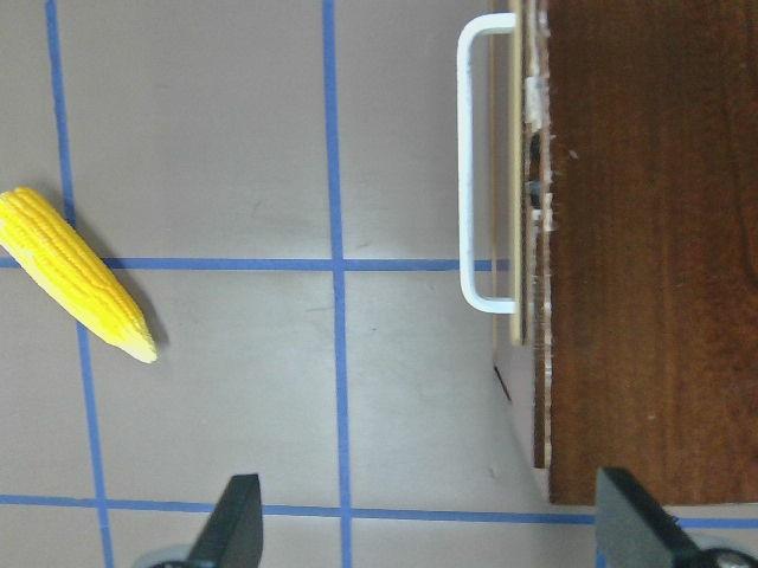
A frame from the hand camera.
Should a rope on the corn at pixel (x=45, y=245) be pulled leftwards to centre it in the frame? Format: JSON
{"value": "no"}
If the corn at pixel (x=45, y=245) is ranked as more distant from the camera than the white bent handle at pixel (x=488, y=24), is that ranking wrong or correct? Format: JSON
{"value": "correct"}
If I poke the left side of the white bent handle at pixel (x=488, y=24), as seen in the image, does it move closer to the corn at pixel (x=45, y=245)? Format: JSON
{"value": "no"}
